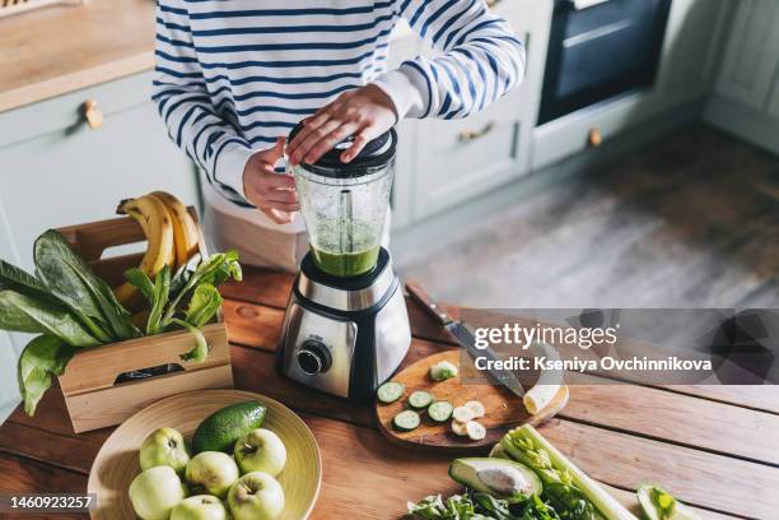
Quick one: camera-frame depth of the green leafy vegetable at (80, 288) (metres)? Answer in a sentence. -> It's about 1.72 m away.
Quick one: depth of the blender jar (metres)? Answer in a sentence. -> It's about 1.79 m away.
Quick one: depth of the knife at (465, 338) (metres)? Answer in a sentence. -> It's about 1.94 m away.
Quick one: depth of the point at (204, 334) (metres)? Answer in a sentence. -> It's about 1.76 m away.
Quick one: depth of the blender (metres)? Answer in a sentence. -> It's about 1.79 m away.
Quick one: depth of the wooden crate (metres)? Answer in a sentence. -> It's about 1.74 m away.
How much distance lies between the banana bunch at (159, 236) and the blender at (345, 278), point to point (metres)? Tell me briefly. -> About 0.28 m, straight-line.
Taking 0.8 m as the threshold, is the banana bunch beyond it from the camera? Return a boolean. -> True
